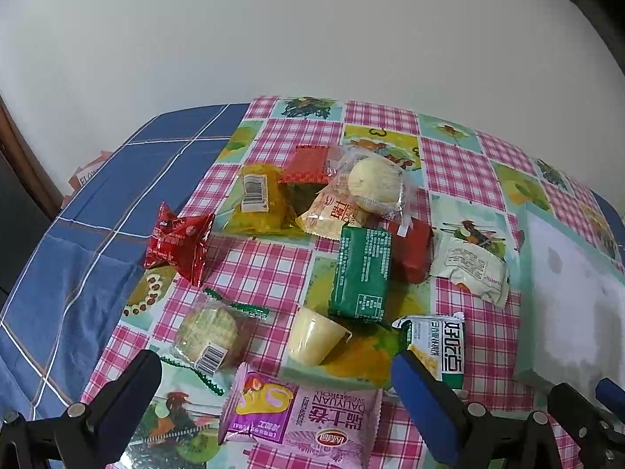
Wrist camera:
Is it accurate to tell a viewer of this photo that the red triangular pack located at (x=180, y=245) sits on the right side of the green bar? No.
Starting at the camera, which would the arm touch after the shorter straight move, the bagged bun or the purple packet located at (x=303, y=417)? The purple packet.
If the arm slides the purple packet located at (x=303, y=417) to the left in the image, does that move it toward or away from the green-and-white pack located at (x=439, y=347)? Away from.
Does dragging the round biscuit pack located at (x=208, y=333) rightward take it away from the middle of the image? No.
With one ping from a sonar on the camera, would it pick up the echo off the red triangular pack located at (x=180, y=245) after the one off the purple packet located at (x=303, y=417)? Yes.
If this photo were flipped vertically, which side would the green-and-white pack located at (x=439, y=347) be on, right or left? Right.
